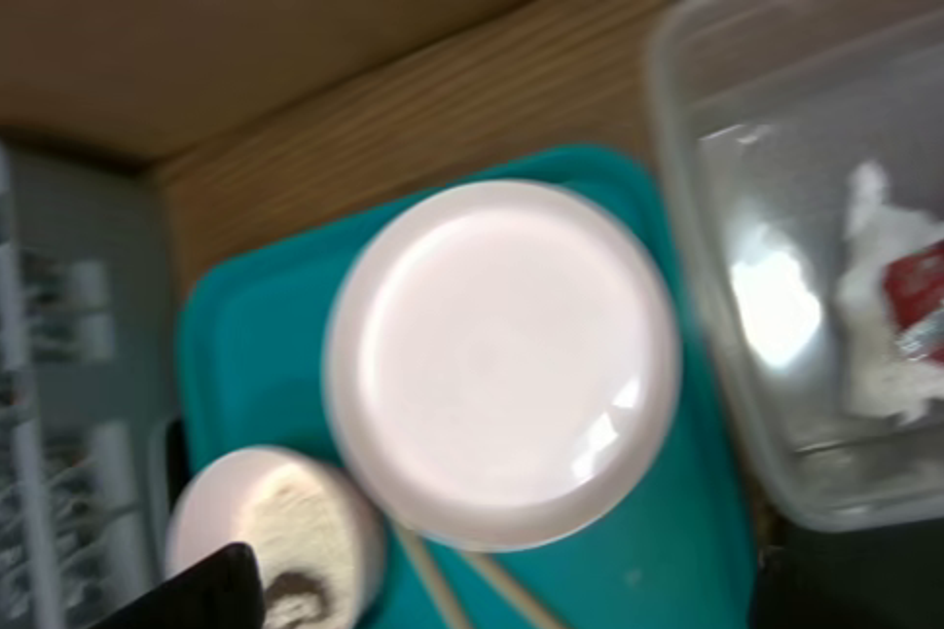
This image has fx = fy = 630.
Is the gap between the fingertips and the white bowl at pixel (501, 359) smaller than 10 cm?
no
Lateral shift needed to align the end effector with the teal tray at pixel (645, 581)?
6.8 cm right
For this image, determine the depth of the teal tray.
30.7 cm
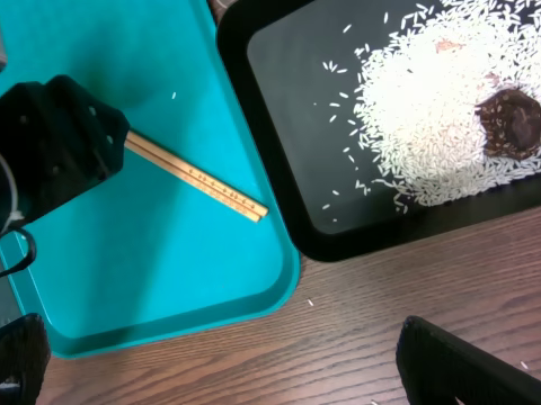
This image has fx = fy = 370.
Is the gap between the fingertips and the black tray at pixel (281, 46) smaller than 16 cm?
no
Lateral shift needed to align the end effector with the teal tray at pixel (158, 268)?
5.9 cm left
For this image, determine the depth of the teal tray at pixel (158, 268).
33.7 cm
